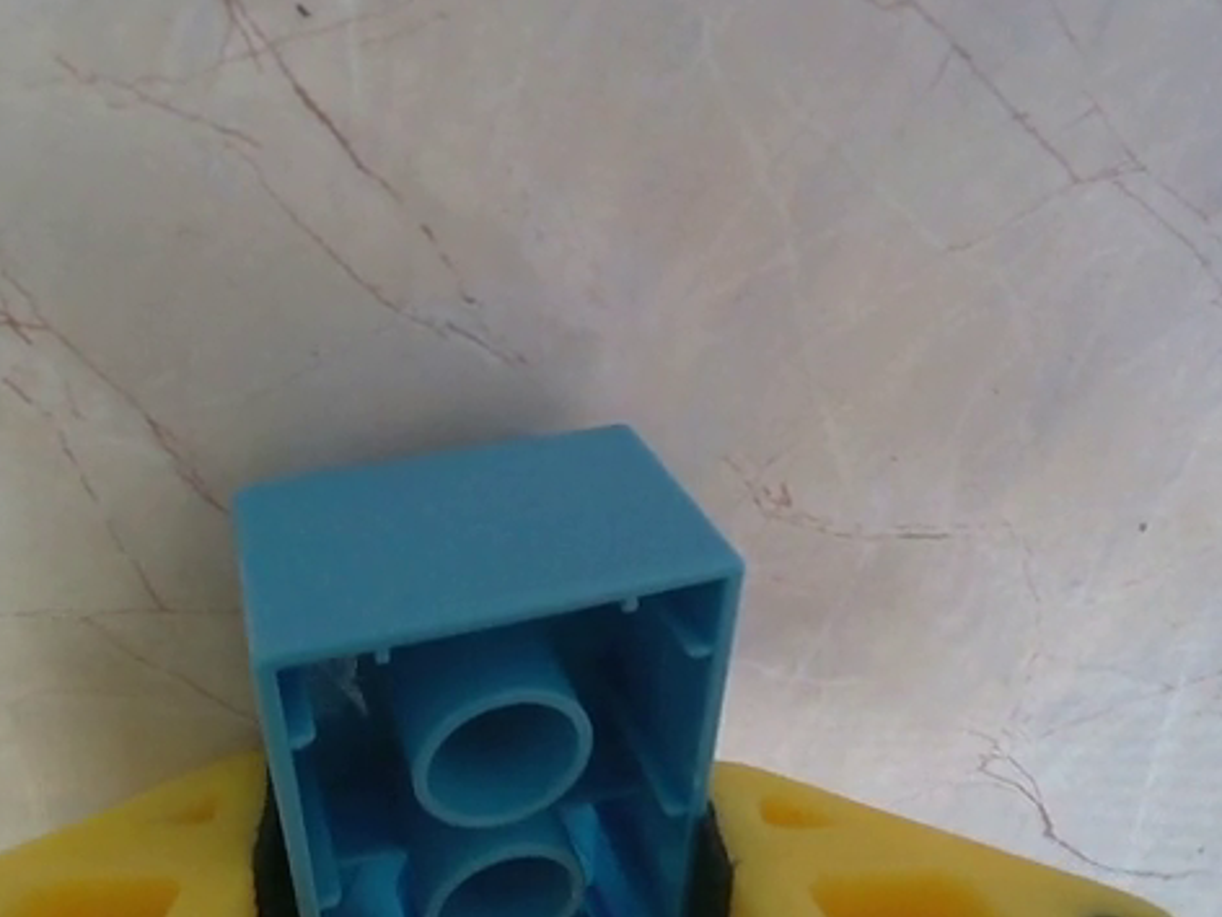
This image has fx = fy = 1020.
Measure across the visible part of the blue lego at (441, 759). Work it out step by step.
Actual size ≈ 3.1 cm
Opposite edges: (275, 779), (715, 728)
Size in the image = sqrt((715 - 275)^2 + (779 - 728)^2) = 443 px
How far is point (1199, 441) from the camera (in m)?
0.116
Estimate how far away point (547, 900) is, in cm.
8.4
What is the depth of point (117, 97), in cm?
6.3
